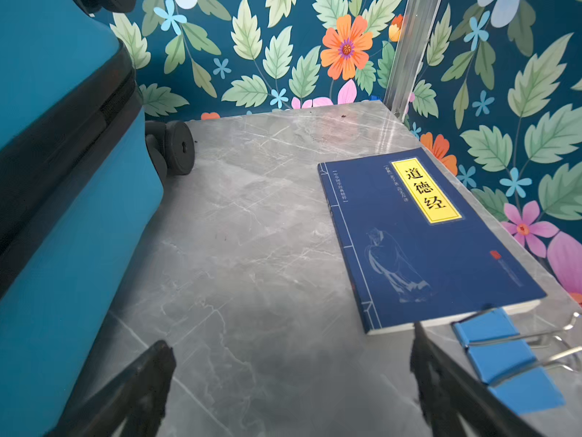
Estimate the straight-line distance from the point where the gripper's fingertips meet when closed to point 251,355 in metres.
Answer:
0.090

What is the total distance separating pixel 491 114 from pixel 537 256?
0.166m

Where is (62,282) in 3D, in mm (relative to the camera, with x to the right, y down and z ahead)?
(-121, 31, 129)

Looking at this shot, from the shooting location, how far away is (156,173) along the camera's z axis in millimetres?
218

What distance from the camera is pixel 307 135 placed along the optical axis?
1.174 ft

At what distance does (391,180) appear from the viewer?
267 mm

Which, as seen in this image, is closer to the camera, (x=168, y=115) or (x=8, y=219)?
(x=8, y=219)

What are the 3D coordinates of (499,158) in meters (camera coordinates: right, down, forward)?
(0.257, -0.070, 0.303)

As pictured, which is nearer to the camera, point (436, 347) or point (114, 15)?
point (436, 347)

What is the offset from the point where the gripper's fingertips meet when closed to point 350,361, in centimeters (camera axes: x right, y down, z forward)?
(4.2, 4.2, 7.3)

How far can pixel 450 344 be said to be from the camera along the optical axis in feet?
0.563

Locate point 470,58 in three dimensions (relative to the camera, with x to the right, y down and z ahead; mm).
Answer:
(236, -198, 319)

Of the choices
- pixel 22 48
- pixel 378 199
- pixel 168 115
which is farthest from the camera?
pixel 168 115

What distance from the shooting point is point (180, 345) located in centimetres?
17.7

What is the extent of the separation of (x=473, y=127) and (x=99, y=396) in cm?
42.8

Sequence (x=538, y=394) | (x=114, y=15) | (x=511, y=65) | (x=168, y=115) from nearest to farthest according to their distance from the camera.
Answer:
1. (x=538, y=394)
2. (x=511, y=65)
3. (x=114, y=15)
4. (x=168, y=115)

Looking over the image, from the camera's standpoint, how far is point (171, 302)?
19.8cm

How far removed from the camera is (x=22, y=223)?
104 millimetres

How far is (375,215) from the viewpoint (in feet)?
0.780

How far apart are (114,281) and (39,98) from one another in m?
0.109

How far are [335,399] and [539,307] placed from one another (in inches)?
6.74

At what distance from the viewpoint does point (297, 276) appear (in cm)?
21.1

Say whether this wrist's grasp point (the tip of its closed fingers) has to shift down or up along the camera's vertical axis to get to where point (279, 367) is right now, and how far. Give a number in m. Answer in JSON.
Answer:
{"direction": "down", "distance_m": 0.046}

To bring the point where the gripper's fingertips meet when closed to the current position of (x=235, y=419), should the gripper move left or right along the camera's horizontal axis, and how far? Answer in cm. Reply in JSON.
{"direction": "left", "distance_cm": 3.2}

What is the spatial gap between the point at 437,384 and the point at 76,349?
0.181 meters

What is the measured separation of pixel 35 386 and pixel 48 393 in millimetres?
11
